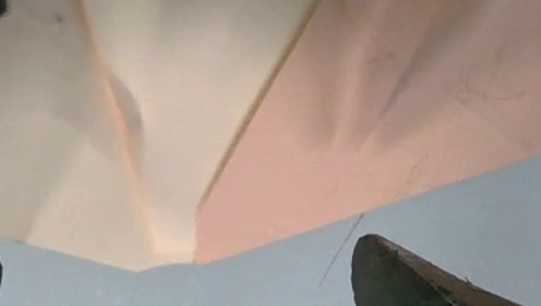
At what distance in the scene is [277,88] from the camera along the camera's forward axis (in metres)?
0.140

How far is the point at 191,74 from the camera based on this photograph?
13.3cm

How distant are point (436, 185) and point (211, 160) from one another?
74mm

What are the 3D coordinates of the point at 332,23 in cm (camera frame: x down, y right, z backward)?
(-2.7, 1.2, -13.6)

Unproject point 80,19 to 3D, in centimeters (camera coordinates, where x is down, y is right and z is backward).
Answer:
(-2.7, -3.8, -12.0)

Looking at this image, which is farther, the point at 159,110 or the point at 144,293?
the point at 144,293

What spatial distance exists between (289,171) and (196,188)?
0.023 metres

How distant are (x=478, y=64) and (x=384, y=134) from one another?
0.086 ft

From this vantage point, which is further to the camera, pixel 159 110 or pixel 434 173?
pixel 434 173

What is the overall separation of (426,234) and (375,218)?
18 mm

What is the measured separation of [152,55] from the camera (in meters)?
0.128

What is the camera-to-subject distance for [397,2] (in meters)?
0.137

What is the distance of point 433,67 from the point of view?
147 mm

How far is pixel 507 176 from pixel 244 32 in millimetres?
100

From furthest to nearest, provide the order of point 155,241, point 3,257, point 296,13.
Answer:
point 3,257
point 155,241
point 296,13

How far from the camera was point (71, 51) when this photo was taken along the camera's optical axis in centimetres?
12.2

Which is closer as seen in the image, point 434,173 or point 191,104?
point 191,104

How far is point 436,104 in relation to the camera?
154mm

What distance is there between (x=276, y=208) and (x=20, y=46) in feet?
0.242

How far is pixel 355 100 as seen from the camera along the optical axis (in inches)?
5.74

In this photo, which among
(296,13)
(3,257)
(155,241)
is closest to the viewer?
(296,13)

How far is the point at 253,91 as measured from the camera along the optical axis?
0.139 metres

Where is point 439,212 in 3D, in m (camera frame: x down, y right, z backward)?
(0.018, 0.049, -0.193)
